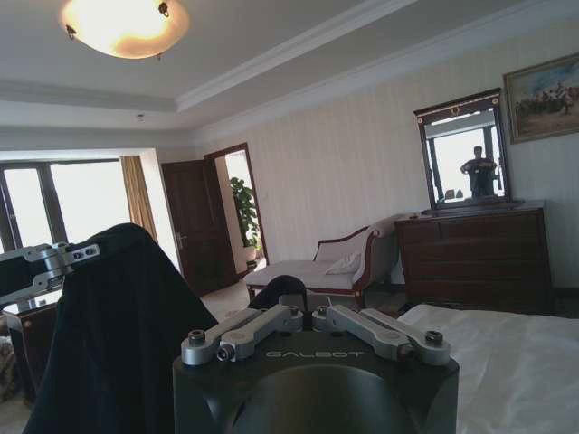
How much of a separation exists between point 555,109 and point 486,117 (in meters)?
0.48

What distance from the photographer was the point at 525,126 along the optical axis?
290.7cm

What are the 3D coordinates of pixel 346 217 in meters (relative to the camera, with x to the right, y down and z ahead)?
(0.698, -0.028, 4.062)

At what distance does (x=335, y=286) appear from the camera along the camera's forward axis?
11.282 ft

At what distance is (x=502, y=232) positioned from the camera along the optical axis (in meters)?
2.75

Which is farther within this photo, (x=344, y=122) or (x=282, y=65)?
(x=344, y=122)

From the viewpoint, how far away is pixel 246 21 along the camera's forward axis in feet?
8.27

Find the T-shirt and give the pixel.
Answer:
[118, 334]

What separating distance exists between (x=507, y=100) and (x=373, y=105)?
3.958ft

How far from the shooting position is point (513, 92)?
290.9cm

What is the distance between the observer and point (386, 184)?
12.160ft

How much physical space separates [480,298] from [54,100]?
4.01 meters

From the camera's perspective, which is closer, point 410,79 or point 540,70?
point 540,70

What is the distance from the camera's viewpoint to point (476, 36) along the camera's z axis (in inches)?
118.25

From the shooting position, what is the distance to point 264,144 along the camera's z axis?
15.020 feet

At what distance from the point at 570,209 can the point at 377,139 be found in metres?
1.76

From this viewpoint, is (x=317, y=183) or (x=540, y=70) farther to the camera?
(x=317, y=183)

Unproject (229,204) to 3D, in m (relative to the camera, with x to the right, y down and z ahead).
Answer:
(-0.868, -0.235, 5.502)
